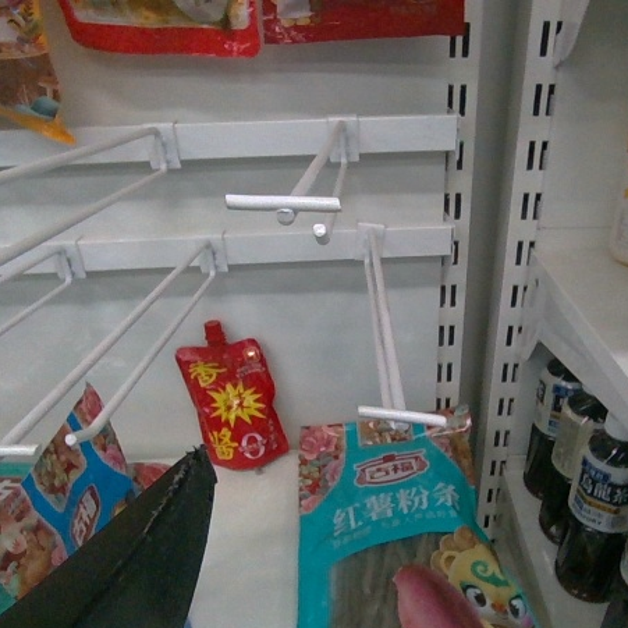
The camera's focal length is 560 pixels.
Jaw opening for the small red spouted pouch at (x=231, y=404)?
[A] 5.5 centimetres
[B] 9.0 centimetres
[B]
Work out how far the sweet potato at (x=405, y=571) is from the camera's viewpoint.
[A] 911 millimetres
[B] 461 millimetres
[B]
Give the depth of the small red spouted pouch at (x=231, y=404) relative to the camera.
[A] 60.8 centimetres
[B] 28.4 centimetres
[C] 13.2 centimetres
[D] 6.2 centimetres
[A]
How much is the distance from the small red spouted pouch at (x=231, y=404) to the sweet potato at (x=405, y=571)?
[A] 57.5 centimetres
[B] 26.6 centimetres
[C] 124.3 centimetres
[B]
